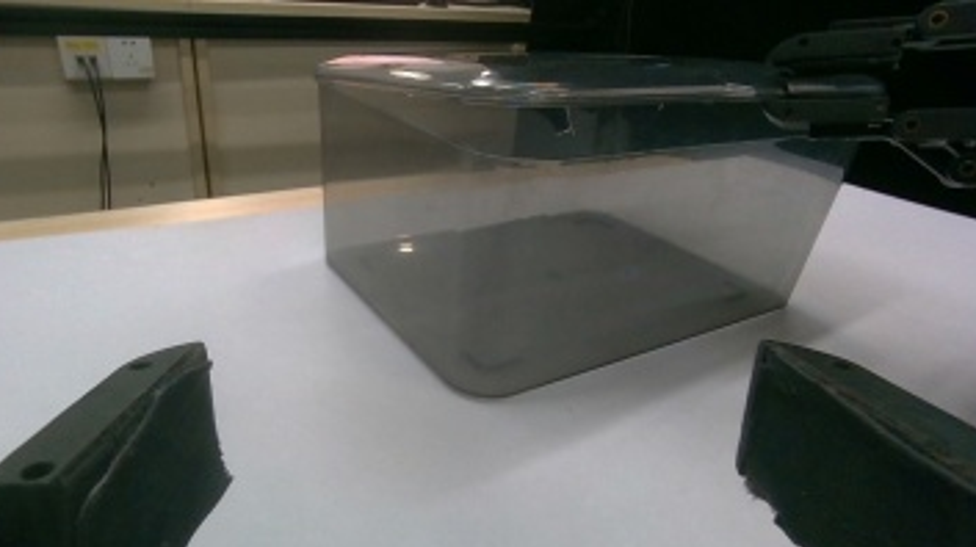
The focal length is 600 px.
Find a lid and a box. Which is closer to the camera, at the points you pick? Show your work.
Lid: pixel (507, 78), depth ≈ 18.9 cm
Box: pixel (579, 200), depth ≈ 20.9 cm
Comparison: 18.9 < 20.9
Answer: lid
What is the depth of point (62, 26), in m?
0.879
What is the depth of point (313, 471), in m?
0.205
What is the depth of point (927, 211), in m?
0.501
